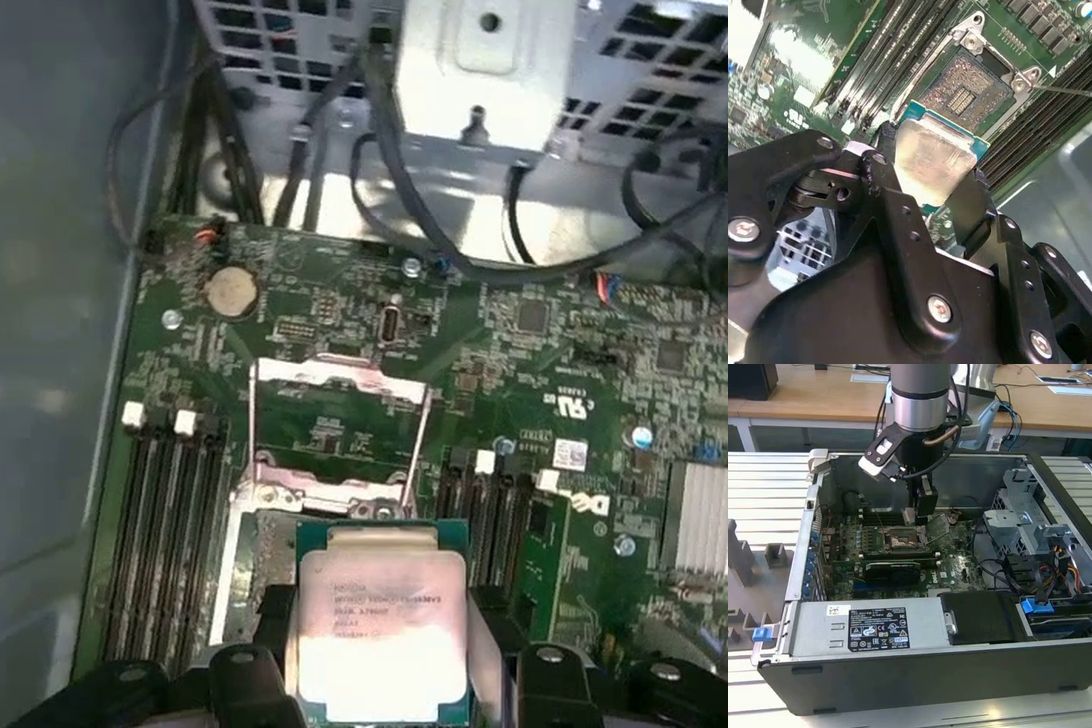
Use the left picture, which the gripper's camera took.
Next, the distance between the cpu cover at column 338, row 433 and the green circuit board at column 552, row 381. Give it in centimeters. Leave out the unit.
8.9
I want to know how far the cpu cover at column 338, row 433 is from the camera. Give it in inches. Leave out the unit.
9.7
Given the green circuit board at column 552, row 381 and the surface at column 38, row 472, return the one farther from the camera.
green circuit board at column 552, row 381
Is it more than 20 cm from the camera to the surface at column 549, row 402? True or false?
true
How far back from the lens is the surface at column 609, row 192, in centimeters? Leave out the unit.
27.0
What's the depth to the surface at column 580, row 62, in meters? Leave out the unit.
0.216
